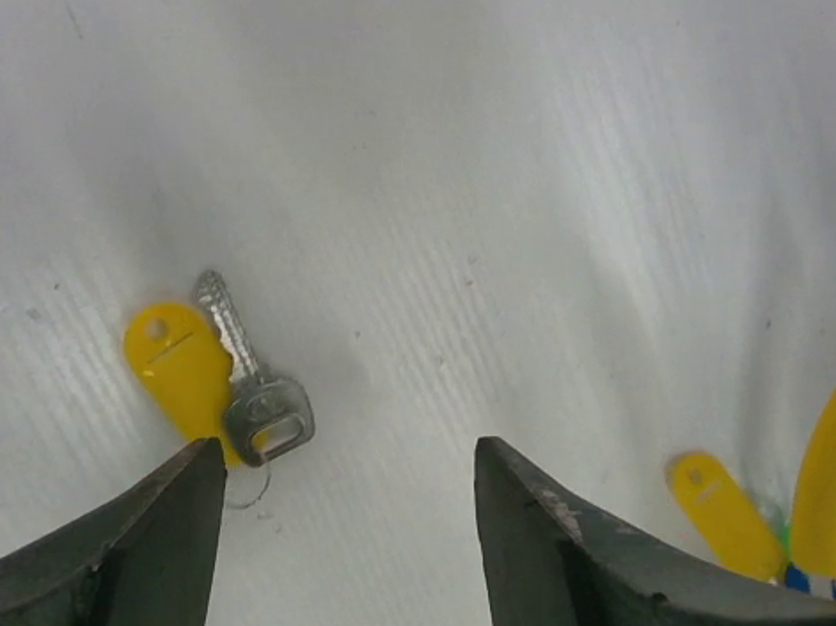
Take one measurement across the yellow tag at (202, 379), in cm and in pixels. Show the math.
Real size: about 2.2 cm
Edges: (160, 407), (231, 360)
Apparent size = sqrt((231 - 160)^2 + (407 - 360)^2) = 85 px
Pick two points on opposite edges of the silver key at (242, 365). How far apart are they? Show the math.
Real size: about 5.2 cm
Edges: (199, 279), (285, 451)
Apparent size = sqrt((285 - 199)^2 + (451 - 279)^2) = 192 px
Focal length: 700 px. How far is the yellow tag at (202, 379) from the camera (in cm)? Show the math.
Distance = focal length * real size / apparent size = 700 * 2.2 / 85 = 18.1 cm
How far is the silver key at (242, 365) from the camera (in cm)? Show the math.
Distance = focal length * real size / apparent size = 700 * 5.2 / 192 = 19.0 cm
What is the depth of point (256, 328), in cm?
18.4
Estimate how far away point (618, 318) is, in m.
0.20
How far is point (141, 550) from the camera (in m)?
0.09
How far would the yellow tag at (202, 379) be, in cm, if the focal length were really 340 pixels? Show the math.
Distance = focal length * real size / apparent size = 340 * 2.2 / 85 = 8.8 cm
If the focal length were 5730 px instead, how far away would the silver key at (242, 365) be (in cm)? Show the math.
Distance = focal length * real size / apparent size = 5730 * 5.2 / 192 = 155.2 cm
